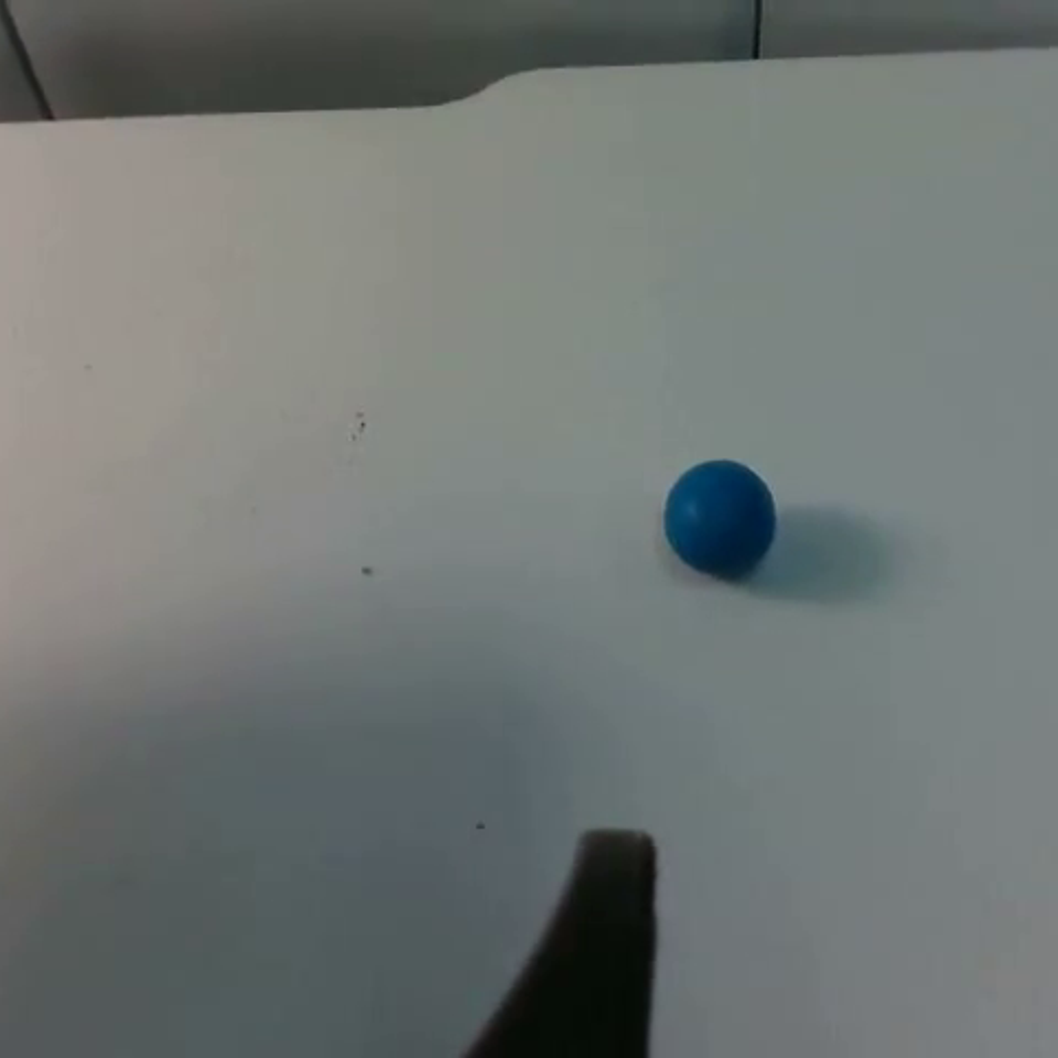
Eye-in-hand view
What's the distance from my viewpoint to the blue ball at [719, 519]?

490 mm

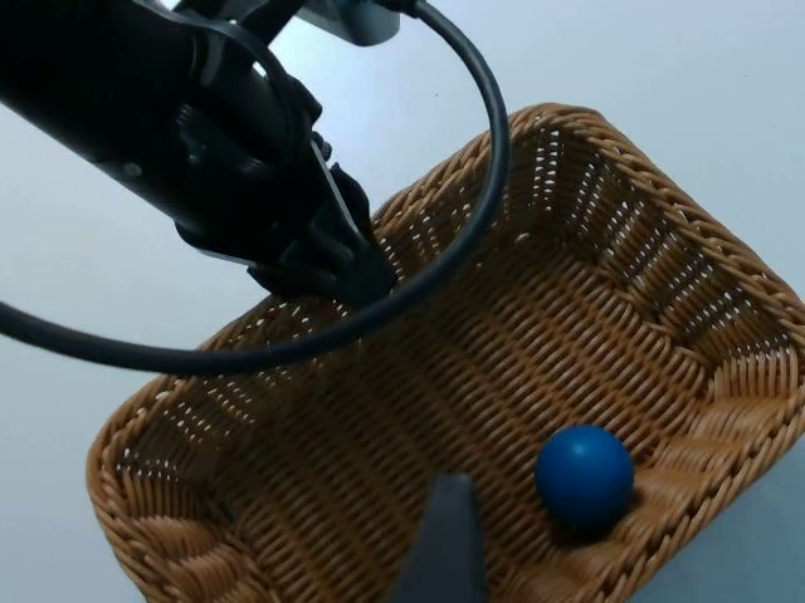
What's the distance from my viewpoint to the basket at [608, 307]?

404 mm

